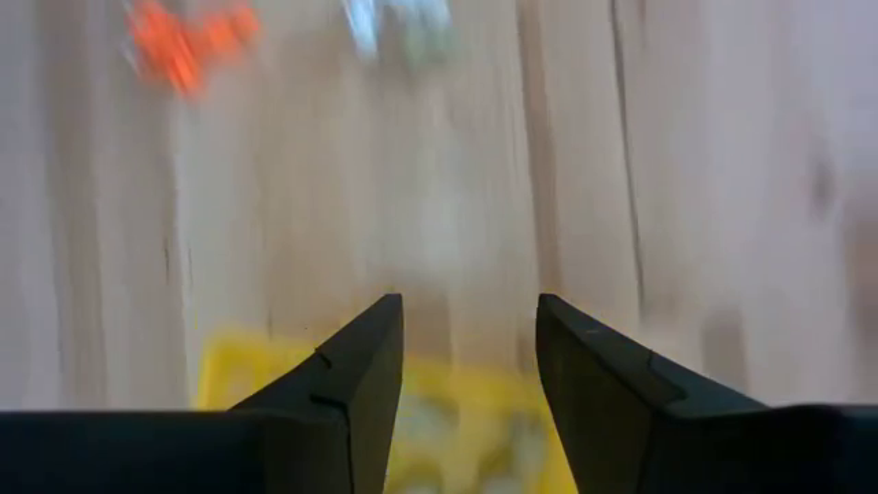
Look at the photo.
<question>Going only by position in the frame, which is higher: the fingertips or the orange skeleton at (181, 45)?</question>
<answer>The orange skeleton at (181, 45) is higher in the frame.</answer>
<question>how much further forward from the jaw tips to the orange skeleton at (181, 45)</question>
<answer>About 14.1 cm along the axis.</answer>
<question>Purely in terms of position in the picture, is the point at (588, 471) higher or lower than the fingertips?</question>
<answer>In the picture, the point at (588, 471) appears lower than the fingertips.</answer>
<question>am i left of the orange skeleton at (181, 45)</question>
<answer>no</answer>
